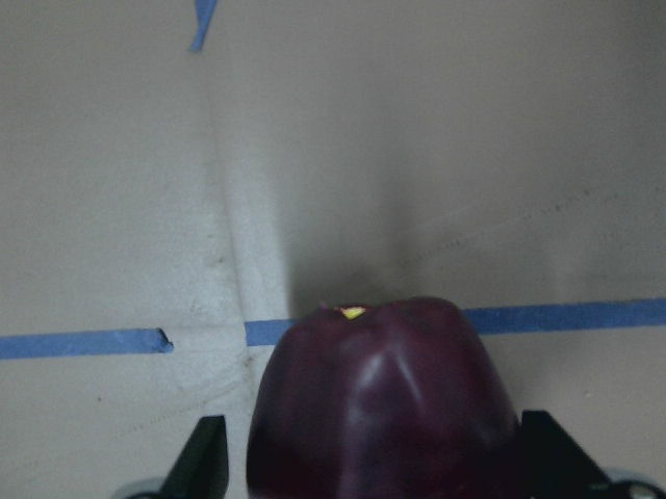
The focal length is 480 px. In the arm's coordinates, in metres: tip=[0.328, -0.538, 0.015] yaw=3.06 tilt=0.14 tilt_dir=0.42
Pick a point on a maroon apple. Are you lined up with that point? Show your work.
Maroon apple: at (382, 400)
Where the gripper would land: (370, 423)
Gap right in the picture ≈ 0.004 m
Gap up in the picture ≈ 0.021 m
Picture right, in the arm's axes = (cos(yaw), sin(yaw)) = (cos(3.06), sin(3.06)) = (-0.997, 0.082)
Picture up, in the arm's axes = (-sin(yaw), cos(yaw)) = (-0.082, -0.997)
Move = gap right × picture right + gap up × picture up = 0.004 × (-0.997, 0.082) + 0.021 × (-0.082, -0.997) = (-0.006, -0.021) m
Target = tip + move = (0.328, -0.538) + (-0.006, -0.021) = (0.322, -0.559) m
Length of the move = √((-0.006)² + (-0.021)²) = 0.022 m
Lined up (within 0.02 m)? 0.022 ≥ 0.02, so no
